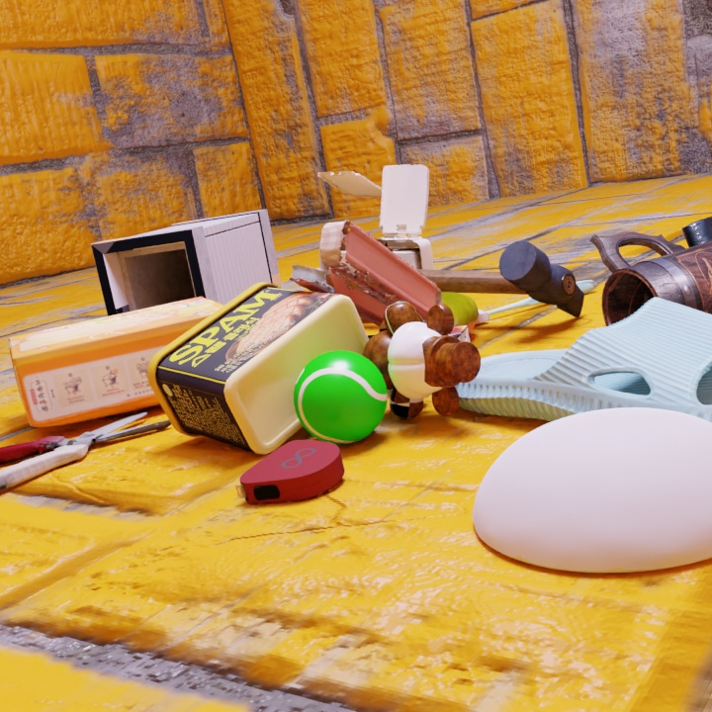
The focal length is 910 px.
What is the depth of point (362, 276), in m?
0.74
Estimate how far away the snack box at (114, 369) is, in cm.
85.5
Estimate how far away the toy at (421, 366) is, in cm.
65.0
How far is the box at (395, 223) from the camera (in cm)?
108.3
